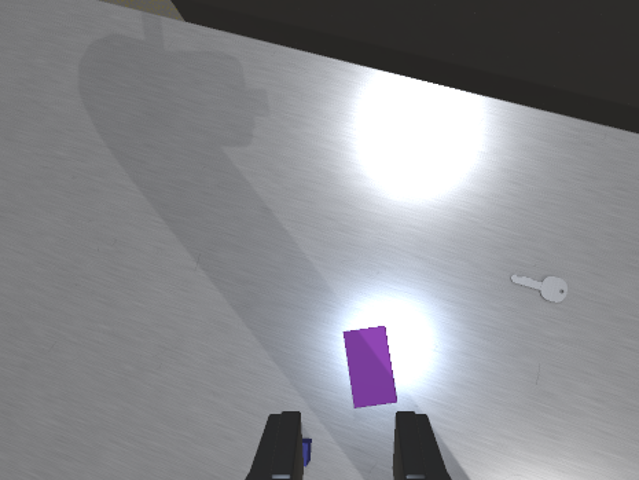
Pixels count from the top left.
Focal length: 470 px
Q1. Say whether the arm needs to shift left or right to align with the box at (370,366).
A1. right

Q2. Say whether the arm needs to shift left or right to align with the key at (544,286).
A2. right

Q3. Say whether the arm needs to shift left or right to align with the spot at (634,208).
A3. right

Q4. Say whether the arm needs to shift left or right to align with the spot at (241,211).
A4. left

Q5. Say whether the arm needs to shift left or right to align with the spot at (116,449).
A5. left

